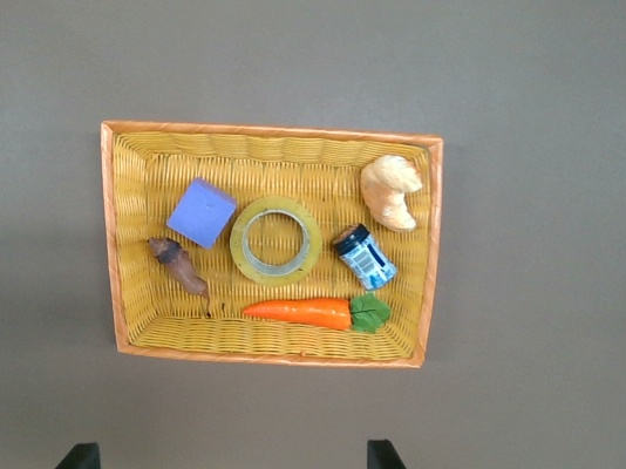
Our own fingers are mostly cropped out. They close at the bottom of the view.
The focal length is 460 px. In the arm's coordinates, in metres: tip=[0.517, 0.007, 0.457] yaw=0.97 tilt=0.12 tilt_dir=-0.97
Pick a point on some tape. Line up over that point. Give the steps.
Tape: pixel (269, 274)
Going straight down, the gripper lands at: (267, 252)
Gap right in the image: about 0.002 m
Gap up in the image: about -0.028 m
Image right, in the arm's axes = (cos(yaw), sin(yaw)) = (cos(0.97), sin(0.97)) = (0.565, 0.825)
Image up, in the arm's axes = (-sin(yaw), cos(yaw)) = (-0.825, 0.565)
Move = gap right * image right + gap up * image up = 0.002 * (0.565, 0.825) + (-0.028) * (-0.825, 0.565) = (0.024, -0.014) m
Goal = tip + move = (0.517, 0.007) + (0.024, -0.014) = (0.541, -0.007) m
Length of the move = sqrt(0.024^2 + (-0.014)^2) = 0.028 m
Lined up before moving (within 0.02 m)? 0.028 >= 0.02, so no
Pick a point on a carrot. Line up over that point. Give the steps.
Carrot: pixel (326, 311)
Going straight down, the gripper lands at: (267, 252)
Gap right in the image: about 0.076 m
Gap up in the image: about -0.074 m
Image right, in the arm's axes = (cos(yaw), sin(yaw)) = (cos(0.97), sin(0.97)) = (0.565, 0.825)
Image up, in the arm's axes = (-sin(yaw), cos(yaw)) = (-0.825, 0.565)
Move = gap right * image right + gap up * image up = 0.076 * (0.565, 0.825) + (-0.074) * (-0.825, 0.565) = (0.104, 0.021) m
Goal = tip + move = (0.517, 0.007) + (0.104, 0.021) = (0.621, 0.028) m
Length of the move = sqrt(0.104^2 + 0.021^2) = 0.106 m
Lined up before moving (within 0.02 m)? 0.106 >= 0.02, so no
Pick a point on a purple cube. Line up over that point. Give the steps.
Purple cube: pixel (204, 211)
Going straight down, the gripper lands at: (267, 252)
Gap right in the image: about -0.073 m
Gap up in the image: about 0.059 m
Image right, in the arm's axes = (cos(yaw), sin(yaw)) = (cos(0.97), sin(0.97)) = (0.565, 0.825)
Image up, in the arm's axes = (-sin(yaw), cos(yaw)) = (-0.825, 0.565)
Move = gap right * image right + gap up * image up = -0.073 * (0.565, 0.825) + 0.059 * (-0.825, 0.565) = (-0.090, -0.027) m
Goal = tip + move = (0.517, 0.007) + (-0.090, -0.027) = (0.427, -0.020) m
Length of the move = sqrt((-0.090)^2 + (-0.027)^2) = 0.094 m
Lined up before moving (within 0.02 m)? 0.094 >= 0.02, so no
